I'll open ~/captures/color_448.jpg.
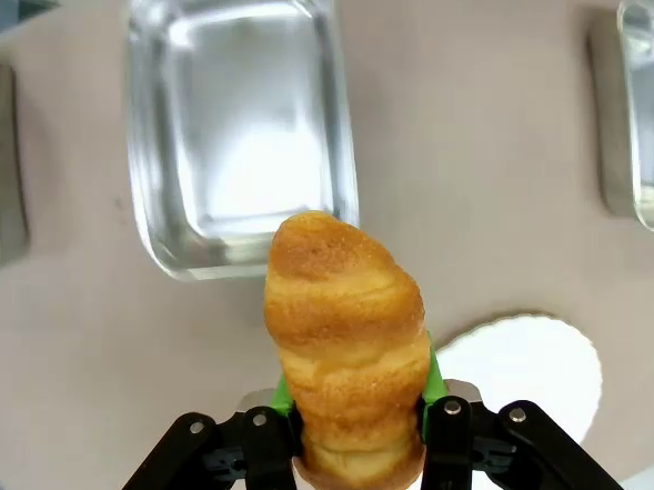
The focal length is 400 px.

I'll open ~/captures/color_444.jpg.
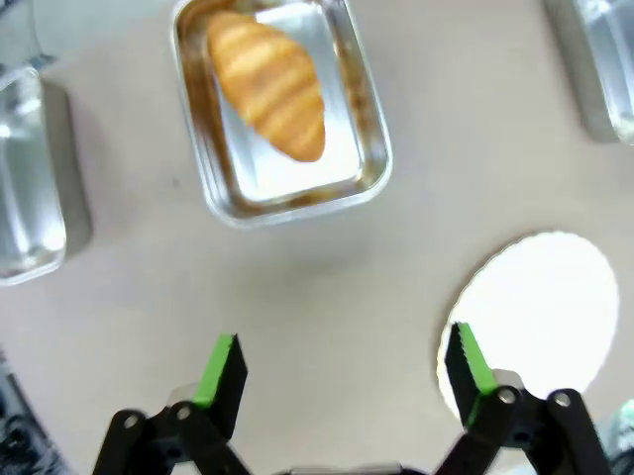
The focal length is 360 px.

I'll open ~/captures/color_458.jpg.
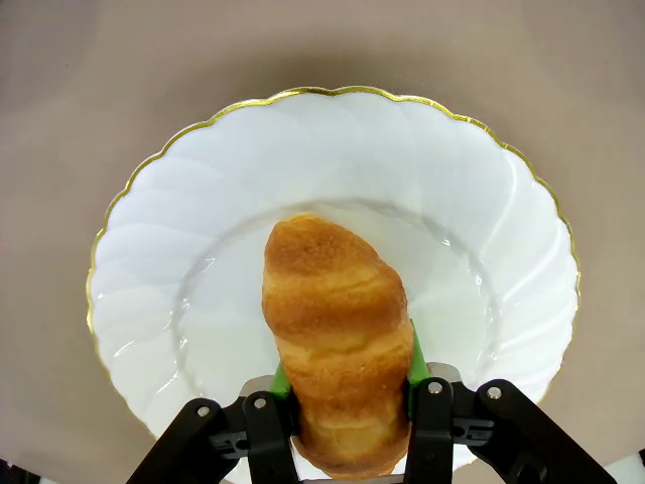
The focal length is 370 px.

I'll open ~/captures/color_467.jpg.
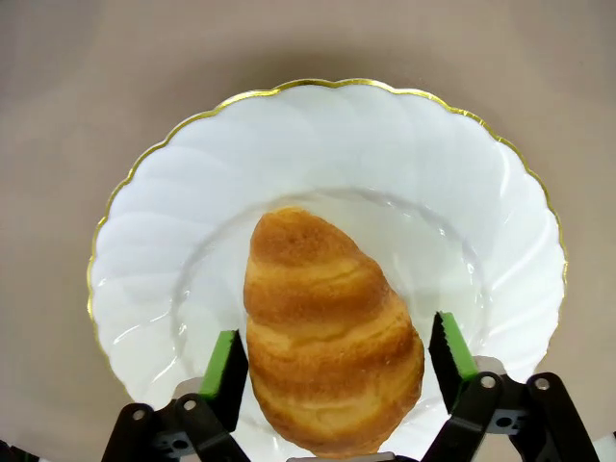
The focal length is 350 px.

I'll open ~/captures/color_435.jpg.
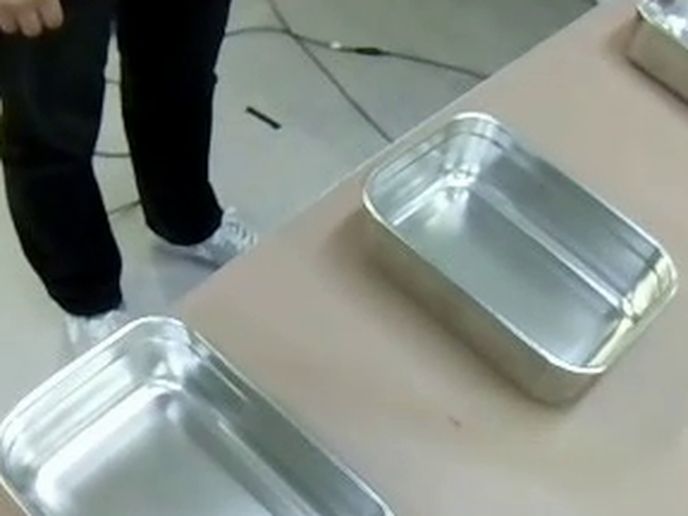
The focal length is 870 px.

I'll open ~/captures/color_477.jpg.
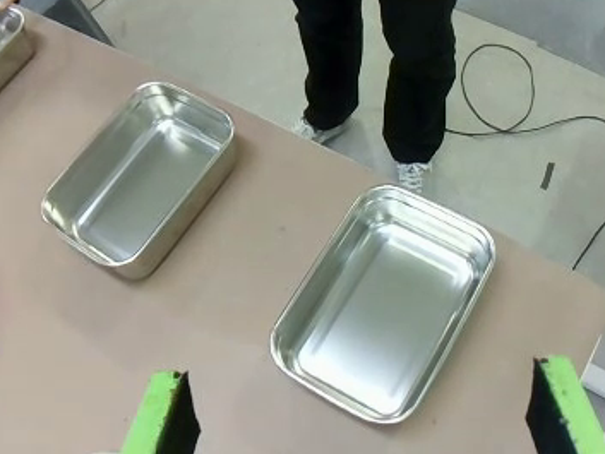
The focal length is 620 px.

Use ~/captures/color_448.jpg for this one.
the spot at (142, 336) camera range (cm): 29.7
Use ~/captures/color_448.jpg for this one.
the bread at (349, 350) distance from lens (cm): 10.3
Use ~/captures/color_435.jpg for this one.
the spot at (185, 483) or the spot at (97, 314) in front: spot at (185, 483)
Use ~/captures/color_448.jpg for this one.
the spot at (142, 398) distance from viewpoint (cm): 30.9
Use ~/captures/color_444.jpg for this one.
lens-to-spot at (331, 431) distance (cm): 32.9
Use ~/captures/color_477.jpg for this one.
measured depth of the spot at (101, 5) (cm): 213.4
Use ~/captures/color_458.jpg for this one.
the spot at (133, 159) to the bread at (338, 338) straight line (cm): 10.2
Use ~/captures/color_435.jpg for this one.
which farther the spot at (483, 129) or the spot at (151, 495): spot at (483, 129)
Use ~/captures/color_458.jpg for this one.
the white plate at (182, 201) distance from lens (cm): 12.1
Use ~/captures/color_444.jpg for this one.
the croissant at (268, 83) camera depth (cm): 23.3
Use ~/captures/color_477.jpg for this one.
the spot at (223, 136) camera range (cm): 59.9
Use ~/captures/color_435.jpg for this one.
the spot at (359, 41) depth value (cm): 209.4
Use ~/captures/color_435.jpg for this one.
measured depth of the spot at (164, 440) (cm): 45.8
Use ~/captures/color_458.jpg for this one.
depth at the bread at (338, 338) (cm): 10.6
